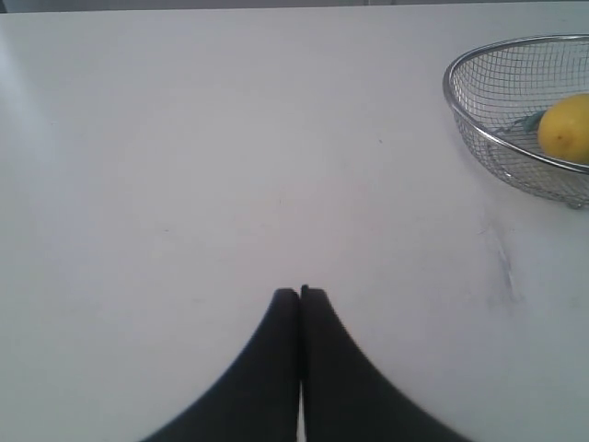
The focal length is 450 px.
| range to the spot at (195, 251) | 12.2 inches |
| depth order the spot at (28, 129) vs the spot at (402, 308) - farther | The spot at (28, 129) |
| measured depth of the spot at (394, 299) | 11.0 inches |
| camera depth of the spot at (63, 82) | 19.9 inches |
